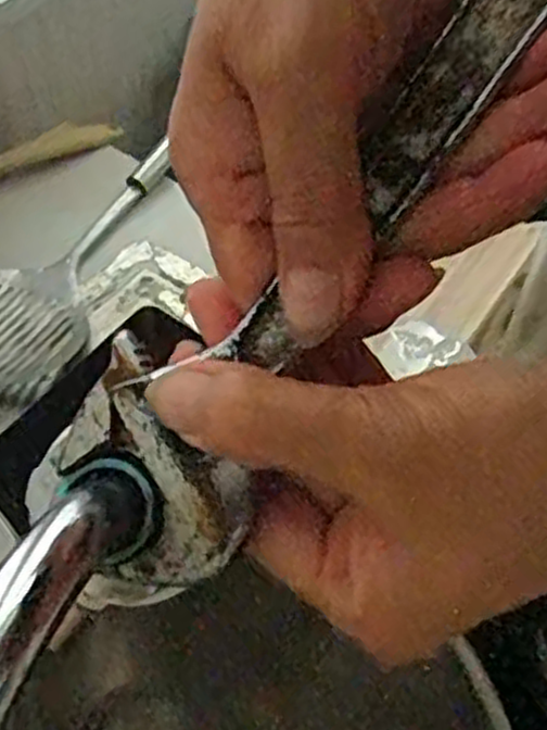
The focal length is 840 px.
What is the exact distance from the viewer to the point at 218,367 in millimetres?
198

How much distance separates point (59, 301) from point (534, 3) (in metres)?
0.44

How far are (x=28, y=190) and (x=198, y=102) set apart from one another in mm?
496

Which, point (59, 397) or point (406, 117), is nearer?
point (406, 117)

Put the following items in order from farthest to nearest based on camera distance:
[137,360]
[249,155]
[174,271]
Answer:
[174,271], [137,360], [249,155]

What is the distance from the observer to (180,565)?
20.4cm

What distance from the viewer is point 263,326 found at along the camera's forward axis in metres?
0.21

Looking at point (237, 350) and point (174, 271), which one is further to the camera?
point (174, 271)

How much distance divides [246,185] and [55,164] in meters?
0.51

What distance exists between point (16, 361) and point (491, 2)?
41.5 centimetres

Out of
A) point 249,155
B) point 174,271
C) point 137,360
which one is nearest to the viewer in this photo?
point 249,155

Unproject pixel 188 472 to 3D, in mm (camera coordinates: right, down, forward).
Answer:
(-21, 26, 204)

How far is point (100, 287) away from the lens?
591 millimetres

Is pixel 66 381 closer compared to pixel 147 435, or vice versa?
pixel 147 435

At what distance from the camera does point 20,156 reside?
652 mm

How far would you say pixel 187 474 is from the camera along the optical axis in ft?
0.67

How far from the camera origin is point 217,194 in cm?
19.7

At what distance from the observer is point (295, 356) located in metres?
0.21

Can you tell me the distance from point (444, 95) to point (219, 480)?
108mm

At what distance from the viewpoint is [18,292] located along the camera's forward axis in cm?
57.9

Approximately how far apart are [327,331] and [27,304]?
1.378 ft

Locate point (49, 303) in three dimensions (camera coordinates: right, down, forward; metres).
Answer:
(-0.155, -0.042, 0.578)

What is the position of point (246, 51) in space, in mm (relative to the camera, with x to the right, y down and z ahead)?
(-6, -66, 176)
